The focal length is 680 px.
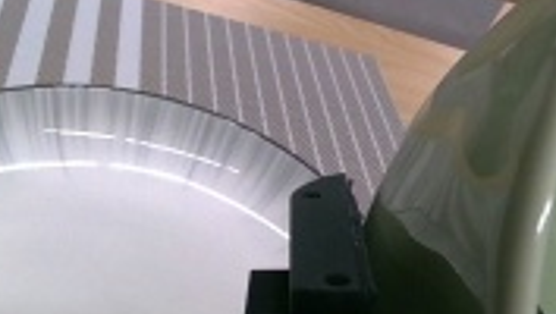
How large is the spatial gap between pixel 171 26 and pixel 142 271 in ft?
0.604

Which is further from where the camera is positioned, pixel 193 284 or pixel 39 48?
pixel 39 48

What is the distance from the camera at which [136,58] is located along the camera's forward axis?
1.147ft

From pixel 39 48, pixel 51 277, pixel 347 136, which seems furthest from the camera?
pixel 347 136

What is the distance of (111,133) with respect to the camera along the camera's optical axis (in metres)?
0.267

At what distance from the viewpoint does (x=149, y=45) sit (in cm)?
36.4

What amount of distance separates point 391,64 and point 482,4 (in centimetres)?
243.6

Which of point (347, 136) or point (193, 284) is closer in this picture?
point (193, 284)

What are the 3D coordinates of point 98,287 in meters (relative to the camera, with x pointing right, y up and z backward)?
(-0.059, -0.044, -0.228)

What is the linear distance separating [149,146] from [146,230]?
0.036m

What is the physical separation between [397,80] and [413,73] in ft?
0.074

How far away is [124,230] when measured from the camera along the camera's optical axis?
0.248 m

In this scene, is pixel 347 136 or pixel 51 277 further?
pixel 347 136

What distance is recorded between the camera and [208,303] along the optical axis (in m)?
0.238

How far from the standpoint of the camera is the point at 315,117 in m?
0.366

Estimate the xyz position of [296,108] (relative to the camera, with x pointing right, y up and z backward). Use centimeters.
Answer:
(1.1, 2.6, -36.7)

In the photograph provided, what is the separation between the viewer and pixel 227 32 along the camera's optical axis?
405 millimetres

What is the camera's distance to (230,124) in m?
0.277

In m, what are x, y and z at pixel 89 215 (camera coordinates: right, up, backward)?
(-0.067, -0.021, -0.248)

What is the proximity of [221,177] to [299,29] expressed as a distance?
19.6 cm

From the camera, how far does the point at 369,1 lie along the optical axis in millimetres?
2338

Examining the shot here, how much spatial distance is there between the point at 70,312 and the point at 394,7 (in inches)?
89.71

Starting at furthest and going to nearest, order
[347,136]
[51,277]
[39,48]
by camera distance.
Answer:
[347,136], [39,48], [51,277]
